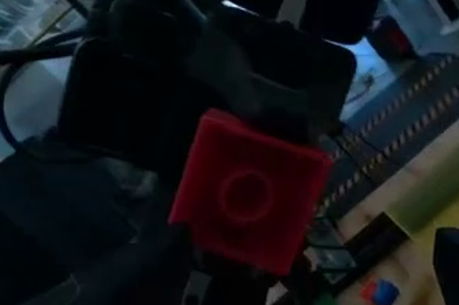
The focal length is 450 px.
How wide does the small red block located at column 254, row 176 measure? Maybe 3 cm.
If you stretched a string from the small red block located at column 254, row 176 straight to the blue brick located at column 385, row 296, how long would it be? Estimated: 52 cm.
nearer the camera? the small red block located at column 254, row 176 or the blue brick located at column 385, row 296 Pretty sure it's the small red block.
